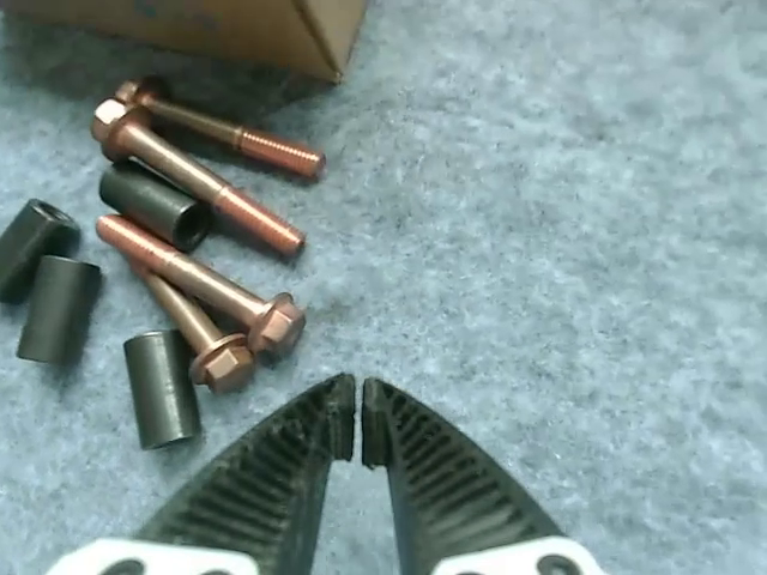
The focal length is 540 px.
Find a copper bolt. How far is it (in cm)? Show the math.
Pixel: (121, 126)
Endpoints: (95, 116), (286, 221)
Size in pixels = √((286 − 95)² + (221 − 116)²) = 218 px
Physical size ≈ 6.5 cm
Distance from the camera = focal length × physical size ÷ size in pixels = 540 × 6.5 ÷ 218 = 16.1 cm
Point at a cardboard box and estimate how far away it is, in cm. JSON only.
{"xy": [307, 36], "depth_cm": 15.7}
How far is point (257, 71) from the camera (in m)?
0.190
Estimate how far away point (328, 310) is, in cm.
17.0
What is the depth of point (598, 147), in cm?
16.3
